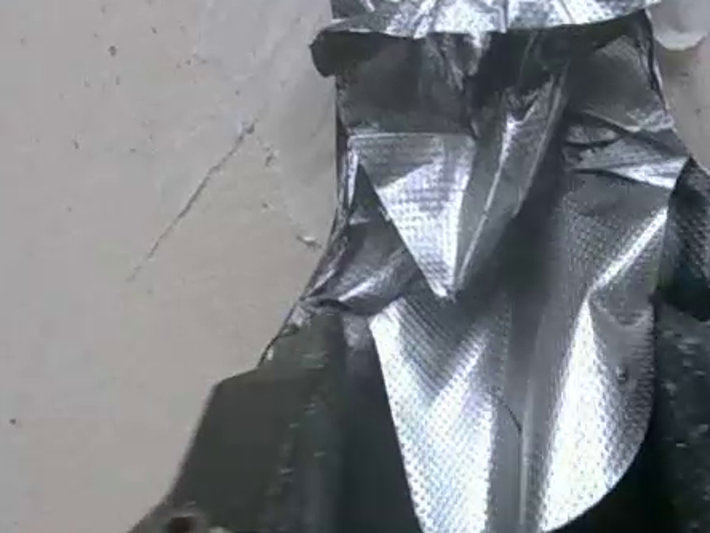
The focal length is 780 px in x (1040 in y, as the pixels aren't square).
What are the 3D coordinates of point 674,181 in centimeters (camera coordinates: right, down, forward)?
(5.3, -1.0, 12.5)

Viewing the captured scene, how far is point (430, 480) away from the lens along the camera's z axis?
0.402ft

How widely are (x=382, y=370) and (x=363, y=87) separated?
0.115 ft

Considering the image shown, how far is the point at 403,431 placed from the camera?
12.5cm

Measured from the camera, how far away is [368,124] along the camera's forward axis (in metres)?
0.131

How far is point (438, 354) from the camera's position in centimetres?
12.6

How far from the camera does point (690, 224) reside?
0.411ft

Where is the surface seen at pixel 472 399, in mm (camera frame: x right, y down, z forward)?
(19, 16, 124)

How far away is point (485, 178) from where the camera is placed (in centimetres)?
12.6

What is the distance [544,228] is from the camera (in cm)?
12.7

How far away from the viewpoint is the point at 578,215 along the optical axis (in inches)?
4.97

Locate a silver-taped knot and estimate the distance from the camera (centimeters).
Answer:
(509,308), 12.6 centimeters
